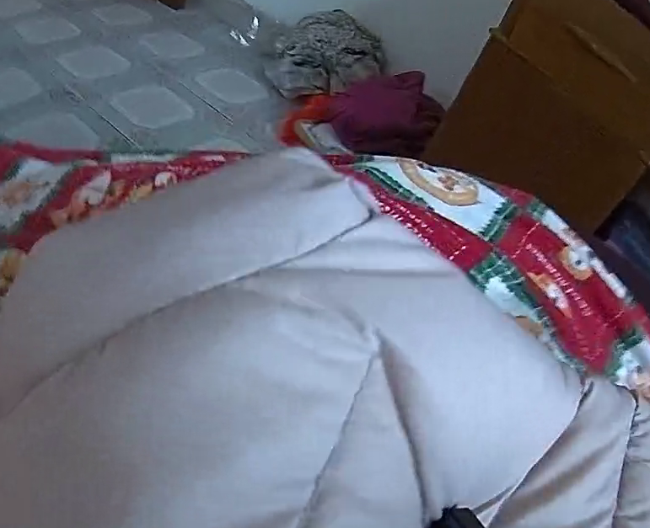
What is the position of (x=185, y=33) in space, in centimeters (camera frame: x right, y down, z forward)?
(-42.3, -79.8, 159.5)

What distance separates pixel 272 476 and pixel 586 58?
827 mm

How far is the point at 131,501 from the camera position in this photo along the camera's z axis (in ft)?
0.218

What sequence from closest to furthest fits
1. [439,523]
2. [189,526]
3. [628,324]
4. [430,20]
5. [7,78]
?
[189,526] → [439,523] → [628,324] → [7,78] → [430,20]

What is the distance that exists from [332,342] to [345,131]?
117.9 cm

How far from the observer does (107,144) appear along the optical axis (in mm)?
1086

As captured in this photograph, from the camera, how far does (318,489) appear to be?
0.266 ft

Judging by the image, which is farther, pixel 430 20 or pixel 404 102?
pixel 430 20

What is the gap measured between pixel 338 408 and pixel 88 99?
1.313 m

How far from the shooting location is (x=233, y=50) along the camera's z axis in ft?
5.218

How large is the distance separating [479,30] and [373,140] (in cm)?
48.8

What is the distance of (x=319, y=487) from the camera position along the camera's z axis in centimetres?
8.1

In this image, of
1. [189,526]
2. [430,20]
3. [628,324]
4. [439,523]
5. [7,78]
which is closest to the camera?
[189,526]

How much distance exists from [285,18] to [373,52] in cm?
38.7

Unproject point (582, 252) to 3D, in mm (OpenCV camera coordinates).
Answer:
(163, -14, 299)

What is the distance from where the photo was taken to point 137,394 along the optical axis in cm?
7.5

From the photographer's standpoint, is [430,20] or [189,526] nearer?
[189,526]

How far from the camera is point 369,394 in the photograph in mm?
94

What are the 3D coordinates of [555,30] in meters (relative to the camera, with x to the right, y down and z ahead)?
(0.372, -0.373, 0.699)

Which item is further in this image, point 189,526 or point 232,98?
point 232,98

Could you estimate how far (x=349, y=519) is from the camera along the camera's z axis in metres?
0.082

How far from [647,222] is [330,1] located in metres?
1.104

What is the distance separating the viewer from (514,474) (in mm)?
112
